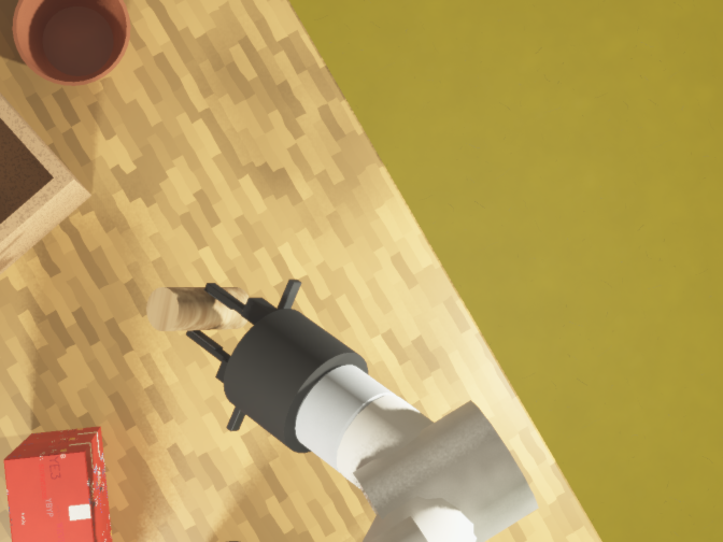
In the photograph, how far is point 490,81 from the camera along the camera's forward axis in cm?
237.4

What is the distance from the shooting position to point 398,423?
3.777ft

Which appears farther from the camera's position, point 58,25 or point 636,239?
point 636,239

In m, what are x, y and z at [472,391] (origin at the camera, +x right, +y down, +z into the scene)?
(0.094, 0.103, 1.463)

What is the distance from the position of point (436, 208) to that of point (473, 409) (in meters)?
1.243

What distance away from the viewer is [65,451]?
1232 millimetres

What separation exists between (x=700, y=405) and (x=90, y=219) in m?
1.213

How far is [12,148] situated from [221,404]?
0.895 ft

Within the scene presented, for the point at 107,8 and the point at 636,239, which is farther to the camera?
the point at 636,239

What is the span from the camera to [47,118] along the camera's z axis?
1430 millimetres

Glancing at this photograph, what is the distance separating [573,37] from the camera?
2386 millimetres

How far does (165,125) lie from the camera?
143.9cm

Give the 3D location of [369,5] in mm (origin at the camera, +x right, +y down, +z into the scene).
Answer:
(11, -362, 2358)

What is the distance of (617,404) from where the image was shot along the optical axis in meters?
2.387

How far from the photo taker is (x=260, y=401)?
119.5 cm

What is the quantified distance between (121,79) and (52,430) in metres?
0.297
